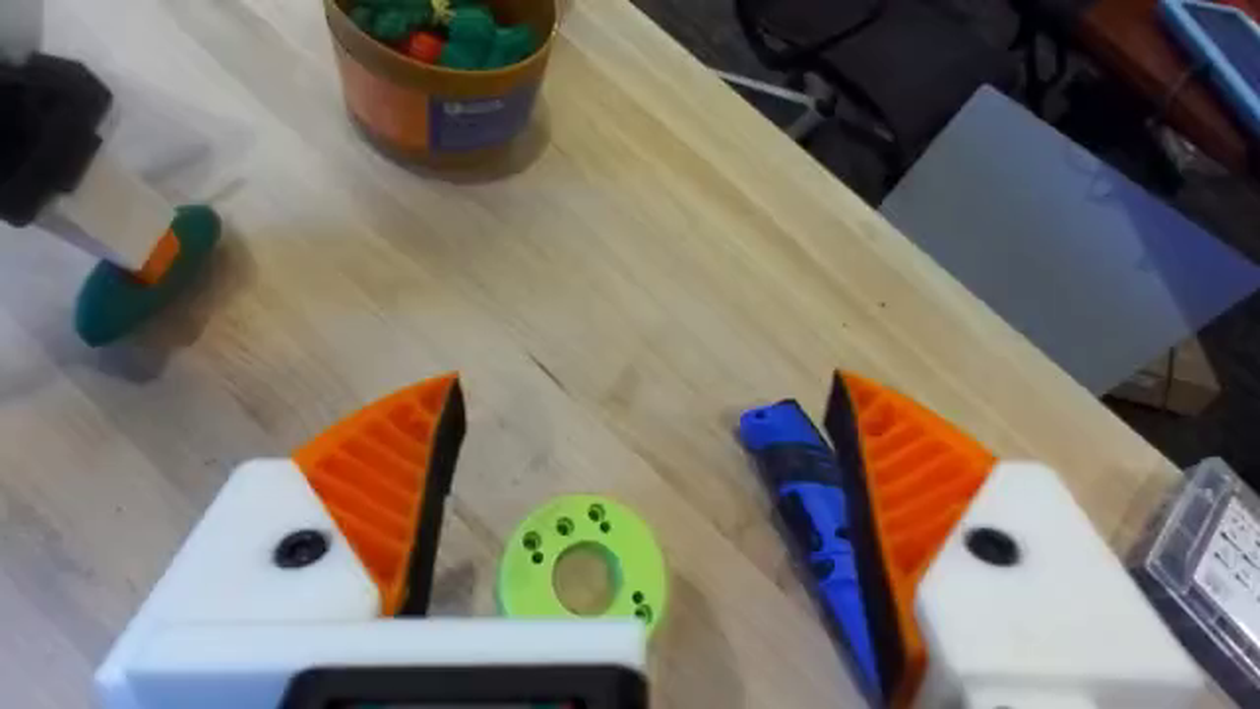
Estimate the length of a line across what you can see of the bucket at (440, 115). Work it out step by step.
True span ≈ 11.9 cm
Edge pixels: (343, 83), (540, 83)
Span in the image = 540 − 343 = 197 px
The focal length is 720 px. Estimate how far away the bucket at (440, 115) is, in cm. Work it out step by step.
Depth = focal length × true span / span in the image = 720 × 11.9 / 197 = 43.5 cm
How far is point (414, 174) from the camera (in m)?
0.482
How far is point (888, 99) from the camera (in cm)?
136.6
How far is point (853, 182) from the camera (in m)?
1.834
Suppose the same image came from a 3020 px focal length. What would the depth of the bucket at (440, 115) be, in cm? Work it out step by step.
Depth = focal length × true span / span in the image = 3020 × 11.9 / 197 = 182.4 cm
